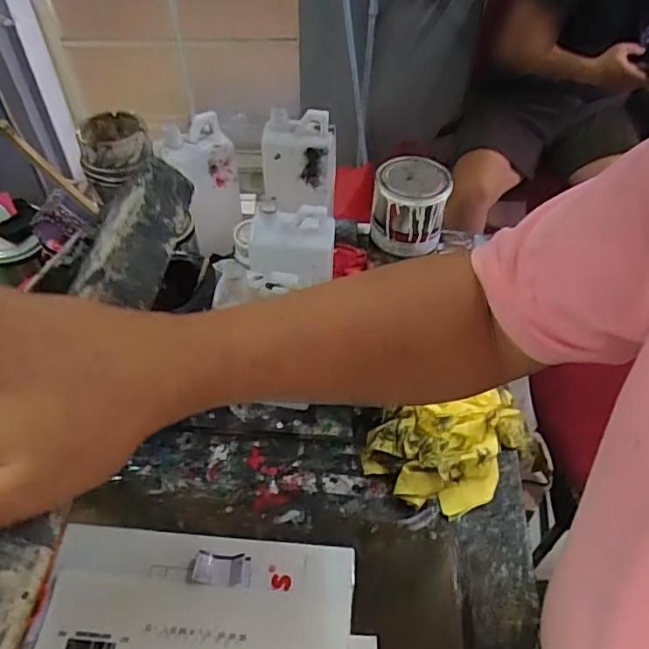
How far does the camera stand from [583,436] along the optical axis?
83.7 cm

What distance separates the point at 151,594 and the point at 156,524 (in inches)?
2.85

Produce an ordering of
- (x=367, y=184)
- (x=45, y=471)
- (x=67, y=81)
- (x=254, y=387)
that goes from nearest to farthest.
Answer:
(x=45, y=471) → (x=254, y=387) → (x=367, y=184) → (x=67, y=81)

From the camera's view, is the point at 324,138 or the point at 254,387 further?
the point at 324,138

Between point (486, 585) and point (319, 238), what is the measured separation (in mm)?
413

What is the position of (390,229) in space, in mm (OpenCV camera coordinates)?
(97, -139, 819)

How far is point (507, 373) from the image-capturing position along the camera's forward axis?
368mm

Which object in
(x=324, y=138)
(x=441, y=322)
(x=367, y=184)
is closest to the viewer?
(x=441, y=322)

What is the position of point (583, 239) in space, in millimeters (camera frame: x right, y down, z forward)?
(145, -48, 311)

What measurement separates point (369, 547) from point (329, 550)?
4.6cm

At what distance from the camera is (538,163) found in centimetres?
163.6

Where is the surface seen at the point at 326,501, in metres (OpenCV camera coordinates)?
(0.003, 0.204, 0.643)

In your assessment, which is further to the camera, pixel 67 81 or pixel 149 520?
pixel 67 81

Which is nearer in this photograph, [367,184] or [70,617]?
[70,617]

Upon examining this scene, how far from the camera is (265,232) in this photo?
0.615 meters

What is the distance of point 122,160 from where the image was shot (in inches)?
30.02

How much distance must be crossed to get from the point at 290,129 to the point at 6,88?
79.49 inches

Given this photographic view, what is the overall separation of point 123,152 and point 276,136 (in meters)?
0.207

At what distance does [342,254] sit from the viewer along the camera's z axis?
788mm

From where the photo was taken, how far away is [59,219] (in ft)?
2.290

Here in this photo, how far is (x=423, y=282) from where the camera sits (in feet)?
1.104

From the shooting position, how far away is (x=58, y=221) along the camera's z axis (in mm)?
695

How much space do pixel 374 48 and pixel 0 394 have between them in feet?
5.684
